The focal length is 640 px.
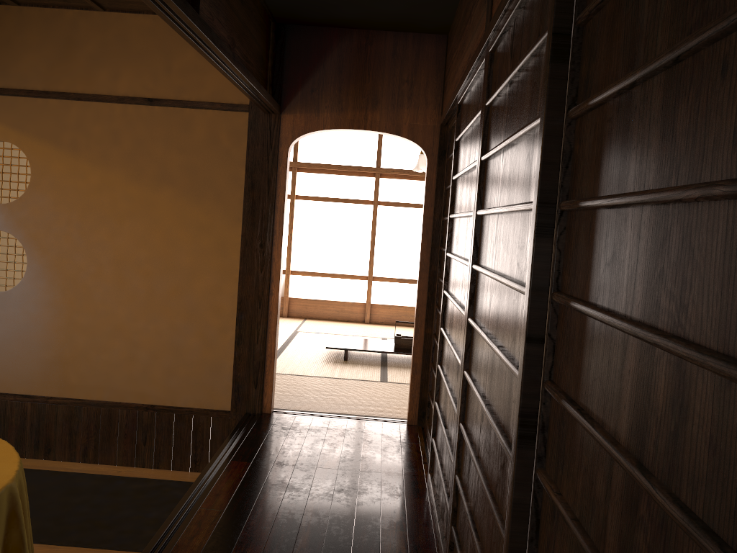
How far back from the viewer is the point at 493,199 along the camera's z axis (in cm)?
204

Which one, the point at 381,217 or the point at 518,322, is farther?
the point at 381,217

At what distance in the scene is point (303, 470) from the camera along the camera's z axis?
3.38 metres

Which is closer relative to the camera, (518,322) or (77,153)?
(518,322)

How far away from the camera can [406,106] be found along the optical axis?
418cm

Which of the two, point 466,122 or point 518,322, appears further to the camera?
point 466,122

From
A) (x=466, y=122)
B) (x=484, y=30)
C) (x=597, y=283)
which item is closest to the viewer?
(x=597, y=283)

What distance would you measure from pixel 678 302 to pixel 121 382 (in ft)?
13.6

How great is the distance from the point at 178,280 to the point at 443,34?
2383 mm

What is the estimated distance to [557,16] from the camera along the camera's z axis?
4.38 feet

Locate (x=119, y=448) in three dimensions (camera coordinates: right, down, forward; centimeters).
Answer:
(-170, 129, 434)

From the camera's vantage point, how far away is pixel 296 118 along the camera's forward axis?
4.20m

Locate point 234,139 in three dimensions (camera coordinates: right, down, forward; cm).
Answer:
(-89, -78, 422)

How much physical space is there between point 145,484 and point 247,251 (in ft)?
5.33

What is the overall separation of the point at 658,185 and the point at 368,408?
3.89 meters

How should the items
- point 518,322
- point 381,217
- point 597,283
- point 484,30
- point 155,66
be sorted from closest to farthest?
1. point 597,283
2. point 518,322
3. point 484,30
4. point 155,66
5. point 381,217

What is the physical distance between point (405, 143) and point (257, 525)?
10570 mm

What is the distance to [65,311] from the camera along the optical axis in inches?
170

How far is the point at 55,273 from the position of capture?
4297 mm

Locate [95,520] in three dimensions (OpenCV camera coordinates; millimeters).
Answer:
(-1530, 1468, 3574)

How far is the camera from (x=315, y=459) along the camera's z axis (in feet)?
11.7

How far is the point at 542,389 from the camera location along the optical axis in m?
1.37

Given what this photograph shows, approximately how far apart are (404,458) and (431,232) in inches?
56.7
